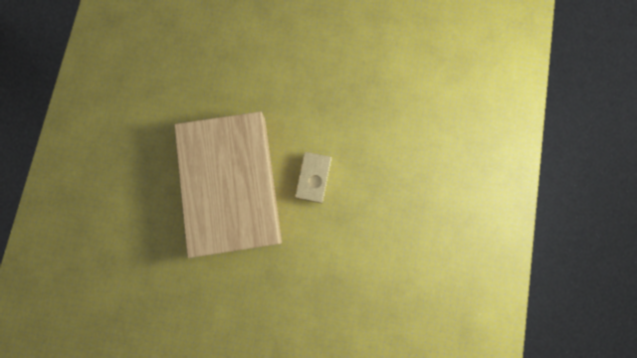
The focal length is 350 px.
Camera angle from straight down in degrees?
8 deg.
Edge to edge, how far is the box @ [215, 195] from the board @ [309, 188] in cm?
3.2 centimetres.
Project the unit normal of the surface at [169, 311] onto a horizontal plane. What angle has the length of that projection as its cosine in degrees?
90 deg.
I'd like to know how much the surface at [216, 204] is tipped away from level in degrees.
0 deg.
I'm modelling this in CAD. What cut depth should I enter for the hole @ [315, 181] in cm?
0.7 centimetres.
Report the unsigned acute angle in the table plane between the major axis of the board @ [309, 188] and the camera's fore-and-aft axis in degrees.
10 deg.
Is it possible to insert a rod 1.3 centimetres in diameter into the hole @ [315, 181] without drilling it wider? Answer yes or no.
Yes.
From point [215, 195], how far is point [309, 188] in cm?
14.1 centimetres.
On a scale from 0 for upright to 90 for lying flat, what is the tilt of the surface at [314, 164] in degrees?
90 deg.
